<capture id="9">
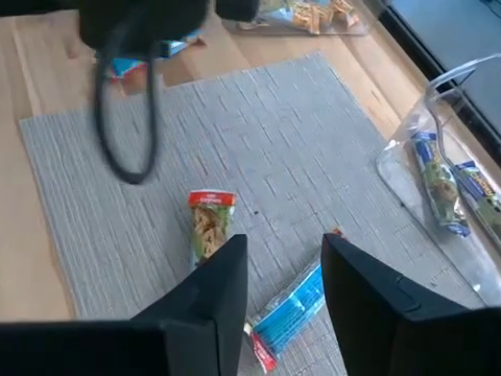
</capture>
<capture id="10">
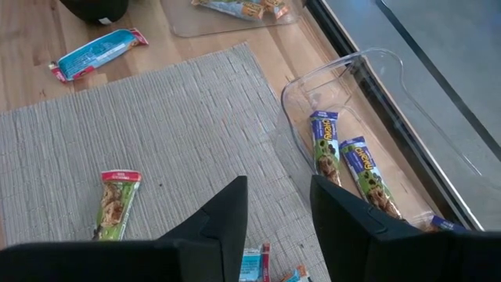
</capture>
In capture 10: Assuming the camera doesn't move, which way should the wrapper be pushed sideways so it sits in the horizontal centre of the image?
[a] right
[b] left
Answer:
b
